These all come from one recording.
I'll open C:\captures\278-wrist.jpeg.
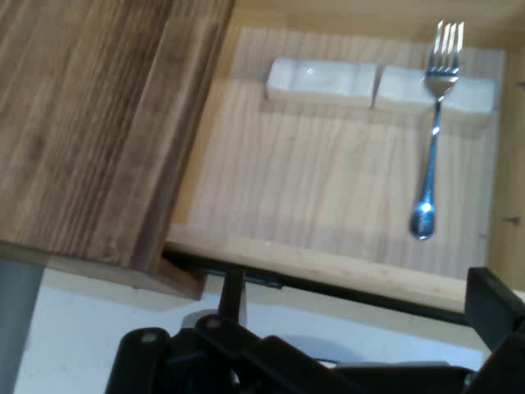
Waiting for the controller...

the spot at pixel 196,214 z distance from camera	19.0 inches
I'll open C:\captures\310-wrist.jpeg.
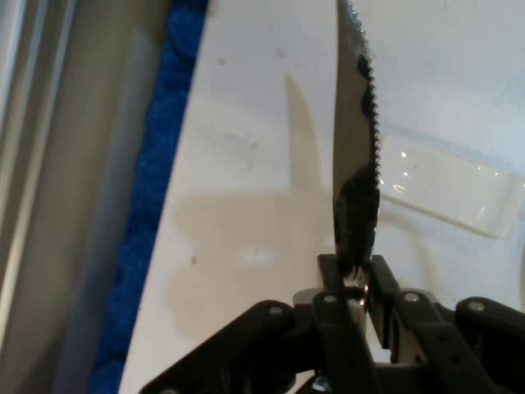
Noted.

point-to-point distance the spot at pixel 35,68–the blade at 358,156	10.7 inches
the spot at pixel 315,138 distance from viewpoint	11.0 inches
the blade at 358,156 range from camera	5.8 inches
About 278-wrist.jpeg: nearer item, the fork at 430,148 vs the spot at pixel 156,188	the spot at pixel 156,188
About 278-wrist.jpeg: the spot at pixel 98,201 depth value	14.9 inches
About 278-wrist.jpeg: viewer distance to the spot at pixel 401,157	18.6 inches
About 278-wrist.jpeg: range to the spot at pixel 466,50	19.9 inches
